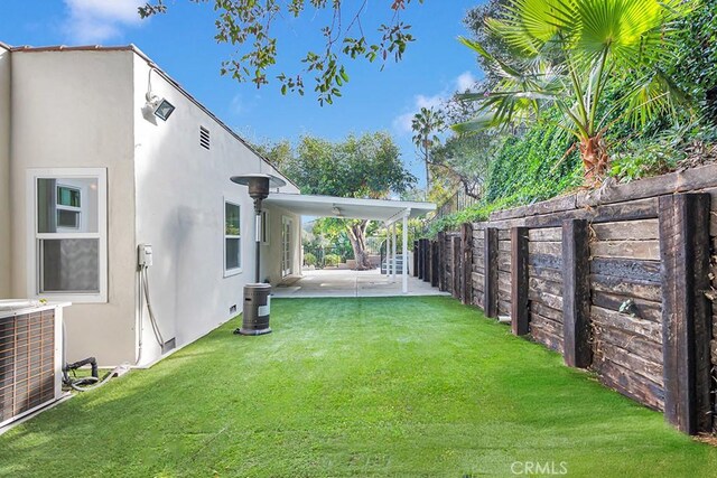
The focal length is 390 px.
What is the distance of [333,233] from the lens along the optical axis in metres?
24.0

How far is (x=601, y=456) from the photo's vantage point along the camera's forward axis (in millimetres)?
2256

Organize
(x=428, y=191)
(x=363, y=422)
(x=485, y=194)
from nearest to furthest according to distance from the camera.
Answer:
(x=363, y=422) → (x=485, y=194) → (x=428, y=191)

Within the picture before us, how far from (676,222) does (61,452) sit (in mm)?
4142

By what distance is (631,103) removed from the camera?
163 inches

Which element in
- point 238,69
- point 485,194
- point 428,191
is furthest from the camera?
point 428,191

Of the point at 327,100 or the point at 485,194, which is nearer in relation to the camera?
the point at 327,100

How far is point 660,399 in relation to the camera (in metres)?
2.78

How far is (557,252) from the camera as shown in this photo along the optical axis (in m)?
4.50

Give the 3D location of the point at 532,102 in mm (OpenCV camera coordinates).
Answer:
(2284, -1792, 5168)

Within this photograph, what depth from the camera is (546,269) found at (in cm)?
477

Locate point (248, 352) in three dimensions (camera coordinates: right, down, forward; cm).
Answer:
(-133, 136, 475)

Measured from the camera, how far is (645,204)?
119 inches

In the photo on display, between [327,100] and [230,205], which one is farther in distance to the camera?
[230,205]

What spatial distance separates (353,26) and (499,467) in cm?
316

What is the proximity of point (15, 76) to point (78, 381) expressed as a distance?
325cm

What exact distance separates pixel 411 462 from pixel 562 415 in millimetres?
1266

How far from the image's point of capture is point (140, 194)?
14.1 ft

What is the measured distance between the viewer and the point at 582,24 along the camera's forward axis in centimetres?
349

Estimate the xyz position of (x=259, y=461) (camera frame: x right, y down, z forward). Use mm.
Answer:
(-580, 1303, 2305)

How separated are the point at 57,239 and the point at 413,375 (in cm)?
402

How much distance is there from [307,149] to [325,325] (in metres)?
16.8

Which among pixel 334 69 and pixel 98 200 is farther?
pixel 98 200
